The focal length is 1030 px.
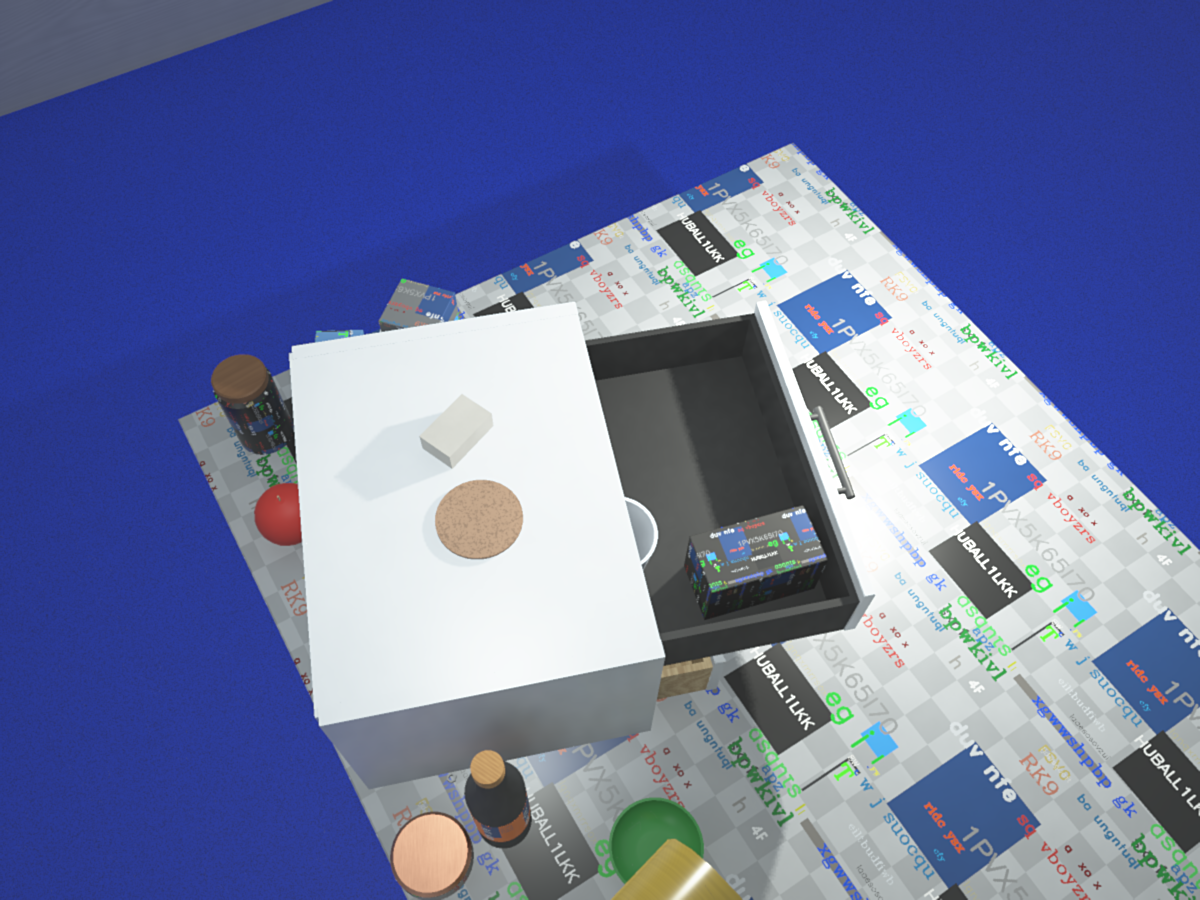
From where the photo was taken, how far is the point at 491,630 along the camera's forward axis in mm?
977

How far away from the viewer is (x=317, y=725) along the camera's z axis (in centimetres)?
204.7

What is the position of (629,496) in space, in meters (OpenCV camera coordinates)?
(0.034, 0.053, 1.179)

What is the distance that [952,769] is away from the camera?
1.159 m

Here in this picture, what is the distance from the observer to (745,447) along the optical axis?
121.5cm

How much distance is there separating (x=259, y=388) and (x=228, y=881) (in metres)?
1.117

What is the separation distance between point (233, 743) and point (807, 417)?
144.4cm

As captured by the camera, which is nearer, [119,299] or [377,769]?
[377,769]

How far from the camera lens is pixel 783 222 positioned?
1582mm

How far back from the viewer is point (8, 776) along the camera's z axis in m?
1.989

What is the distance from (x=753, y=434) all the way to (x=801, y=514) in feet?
0.546

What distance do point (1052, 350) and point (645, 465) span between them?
1.737 meters

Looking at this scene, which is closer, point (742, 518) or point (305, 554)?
point (305, 554)

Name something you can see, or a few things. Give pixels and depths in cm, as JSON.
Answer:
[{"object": "jar", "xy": [252, 404], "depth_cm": 125.9}, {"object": "block", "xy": [456, 431], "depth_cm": 106.1}]

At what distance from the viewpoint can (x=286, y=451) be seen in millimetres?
1362

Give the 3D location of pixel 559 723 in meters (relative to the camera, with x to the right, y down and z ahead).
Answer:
(-0.042, 0.286, 1.077)

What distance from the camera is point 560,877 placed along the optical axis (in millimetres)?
1096

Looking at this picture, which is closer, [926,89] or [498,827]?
[498,827]
